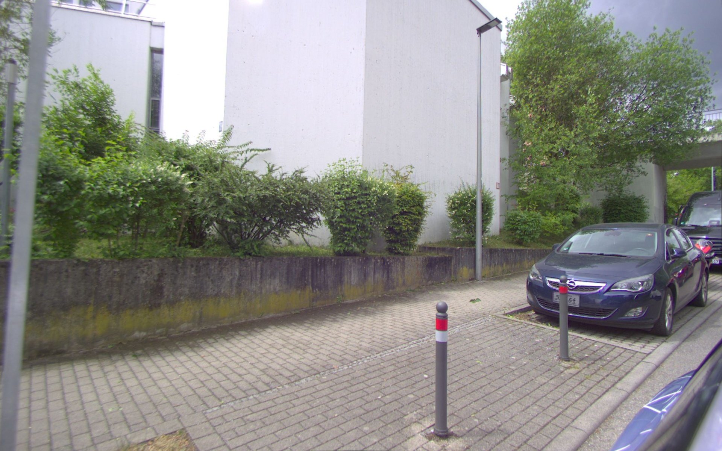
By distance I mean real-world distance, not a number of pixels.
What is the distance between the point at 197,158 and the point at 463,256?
6065 millimetres

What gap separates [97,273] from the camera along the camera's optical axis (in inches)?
165

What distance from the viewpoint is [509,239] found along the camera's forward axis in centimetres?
1234

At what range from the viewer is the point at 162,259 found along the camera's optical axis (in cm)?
464

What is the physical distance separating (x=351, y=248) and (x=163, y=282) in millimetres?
3181

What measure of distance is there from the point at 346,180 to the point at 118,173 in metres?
3.49

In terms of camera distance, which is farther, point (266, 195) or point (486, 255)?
point (486, 255)

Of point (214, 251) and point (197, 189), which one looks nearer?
point (197, 189)

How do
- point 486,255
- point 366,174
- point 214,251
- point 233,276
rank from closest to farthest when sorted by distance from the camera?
1. point 233,276
2. point 214,251
3. point 366,174
4. point 486,255

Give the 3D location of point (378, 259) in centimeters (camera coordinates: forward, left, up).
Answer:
(720, -44, -71)

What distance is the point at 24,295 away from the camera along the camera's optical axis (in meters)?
3.78

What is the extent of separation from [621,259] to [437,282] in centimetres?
383

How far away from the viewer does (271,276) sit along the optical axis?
5.66m

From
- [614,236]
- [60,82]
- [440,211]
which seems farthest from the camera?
[440,211]

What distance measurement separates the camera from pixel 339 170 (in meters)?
8.25

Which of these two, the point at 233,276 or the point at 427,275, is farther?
the point at 427,275

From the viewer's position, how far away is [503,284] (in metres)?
8.29

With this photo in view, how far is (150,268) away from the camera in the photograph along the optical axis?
4.56m

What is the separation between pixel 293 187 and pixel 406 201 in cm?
290

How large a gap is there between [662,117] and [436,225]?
37.7 feet

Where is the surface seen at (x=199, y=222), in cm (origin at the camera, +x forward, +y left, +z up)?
(649, 272, -3)

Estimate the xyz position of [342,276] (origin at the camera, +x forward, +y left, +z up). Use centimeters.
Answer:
(658, 25, -95)

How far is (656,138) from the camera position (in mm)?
16224
